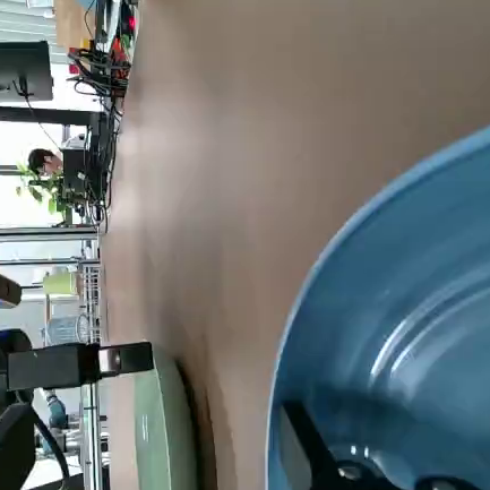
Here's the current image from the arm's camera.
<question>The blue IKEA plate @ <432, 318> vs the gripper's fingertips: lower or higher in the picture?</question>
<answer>higher</answer>
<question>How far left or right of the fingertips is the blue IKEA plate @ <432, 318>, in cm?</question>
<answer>right: 7.2</answer>
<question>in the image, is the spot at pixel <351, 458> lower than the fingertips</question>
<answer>yes</answer>
